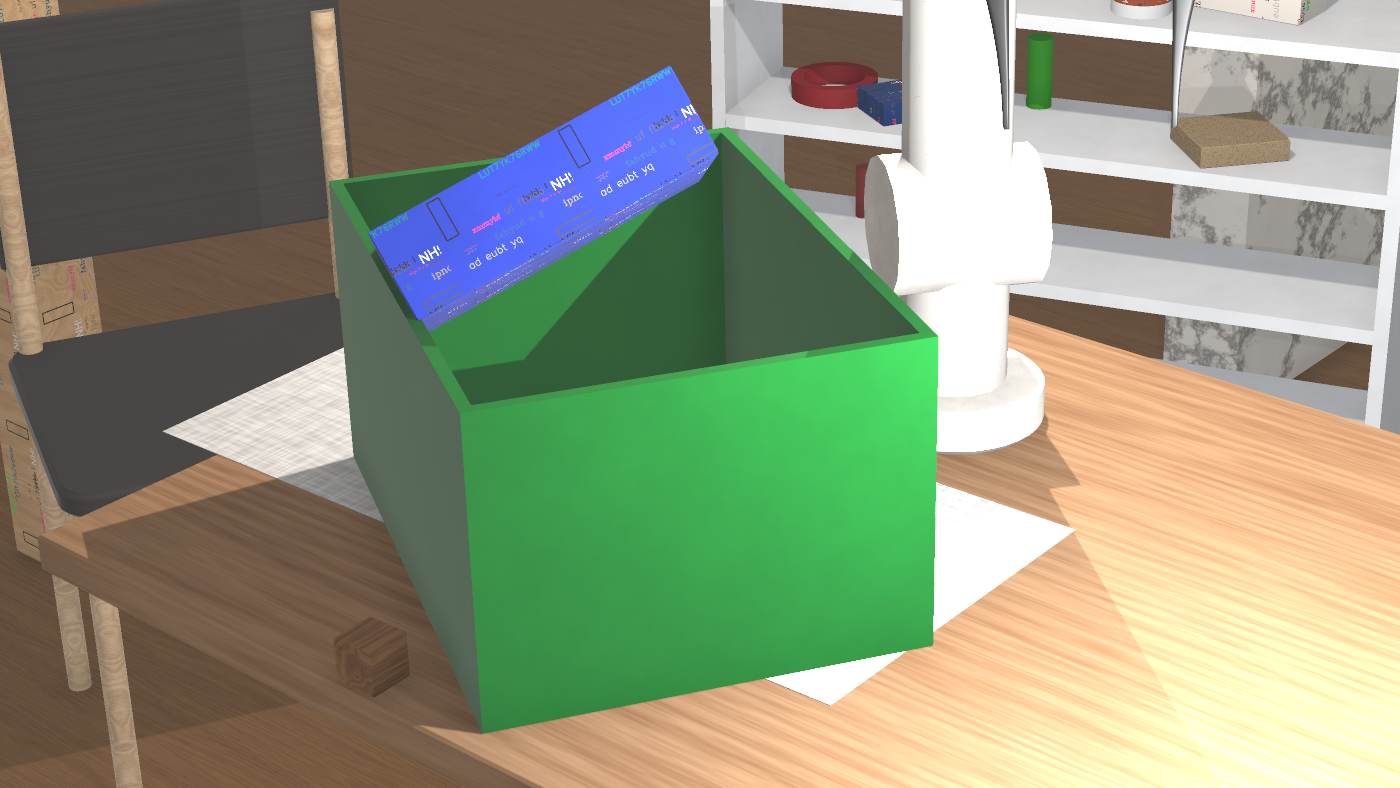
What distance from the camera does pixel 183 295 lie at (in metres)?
4.37

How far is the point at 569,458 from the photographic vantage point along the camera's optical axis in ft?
5.13

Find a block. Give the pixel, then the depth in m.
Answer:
(371, 656), 1.653 m

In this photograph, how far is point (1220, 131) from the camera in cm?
298.6

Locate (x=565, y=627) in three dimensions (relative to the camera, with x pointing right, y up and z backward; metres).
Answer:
(-0.082, -0.143, -1.612)

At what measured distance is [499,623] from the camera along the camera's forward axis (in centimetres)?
159.6

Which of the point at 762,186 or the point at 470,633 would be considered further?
the point at 762,186

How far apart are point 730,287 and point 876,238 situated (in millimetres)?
118

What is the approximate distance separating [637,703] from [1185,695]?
0.34 metres

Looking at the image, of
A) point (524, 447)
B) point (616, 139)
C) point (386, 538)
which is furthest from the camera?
point (386, 538)

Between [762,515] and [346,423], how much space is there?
505 mm

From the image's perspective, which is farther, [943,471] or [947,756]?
[943,471]

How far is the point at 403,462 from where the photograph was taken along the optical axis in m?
1.75

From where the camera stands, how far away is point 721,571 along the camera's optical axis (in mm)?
1631

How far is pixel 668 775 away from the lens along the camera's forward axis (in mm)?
1580

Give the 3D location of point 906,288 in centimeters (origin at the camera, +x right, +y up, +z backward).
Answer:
(15.0, 7.6, -191.0)

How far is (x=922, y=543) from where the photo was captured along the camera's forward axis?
5.479 feet

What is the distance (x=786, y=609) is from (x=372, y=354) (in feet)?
1.16
